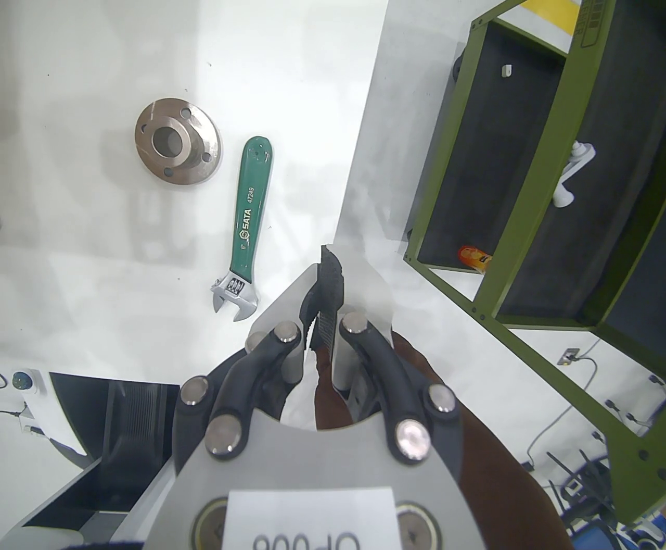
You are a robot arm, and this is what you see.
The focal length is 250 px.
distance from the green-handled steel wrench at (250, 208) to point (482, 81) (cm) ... 76
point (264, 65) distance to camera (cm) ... 16
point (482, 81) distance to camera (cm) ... 60
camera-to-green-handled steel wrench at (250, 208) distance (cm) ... 19
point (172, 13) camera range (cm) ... 15
